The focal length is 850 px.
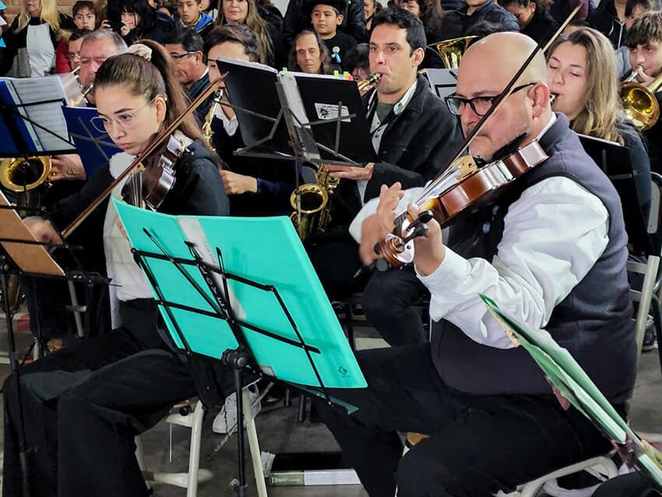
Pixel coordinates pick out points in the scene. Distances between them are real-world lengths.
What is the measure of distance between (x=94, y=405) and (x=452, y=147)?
5.19ft

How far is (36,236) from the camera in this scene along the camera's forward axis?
2.29 m

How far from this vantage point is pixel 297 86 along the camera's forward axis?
2648 mm

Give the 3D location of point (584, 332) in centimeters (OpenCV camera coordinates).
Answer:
(49, 16, 168)

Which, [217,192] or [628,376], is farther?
[217,192]

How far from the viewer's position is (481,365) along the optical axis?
1.72m

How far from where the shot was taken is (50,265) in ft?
6.79

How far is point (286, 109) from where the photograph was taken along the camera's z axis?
2.74 metres

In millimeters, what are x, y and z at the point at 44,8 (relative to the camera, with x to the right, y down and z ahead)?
(-1986, -1660, 5909)

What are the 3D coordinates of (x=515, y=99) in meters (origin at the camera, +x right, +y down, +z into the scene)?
(0.38, -0.30, 1.75)

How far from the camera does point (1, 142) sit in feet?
9.84

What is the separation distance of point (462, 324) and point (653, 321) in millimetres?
2042

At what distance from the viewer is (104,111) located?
2.31 metres

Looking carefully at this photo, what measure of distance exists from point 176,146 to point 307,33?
2.64 metres

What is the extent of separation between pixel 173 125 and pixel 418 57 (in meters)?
1.43

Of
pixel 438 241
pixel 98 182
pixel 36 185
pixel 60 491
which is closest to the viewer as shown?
pixel 438 241

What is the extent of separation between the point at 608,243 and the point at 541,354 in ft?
2.56

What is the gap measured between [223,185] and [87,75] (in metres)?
1.75

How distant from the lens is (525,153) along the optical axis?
167 centimetres

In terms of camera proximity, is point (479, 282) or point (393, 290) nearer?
point (479, 282)

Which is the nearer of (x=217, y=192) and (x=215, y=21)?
(x=217, y=192)

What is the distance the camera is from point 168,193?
2203 mm

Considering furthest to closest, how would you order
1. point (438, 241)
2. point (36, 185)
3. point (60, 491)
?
point (36, 185) → point (60, 491) → point (438, 241)
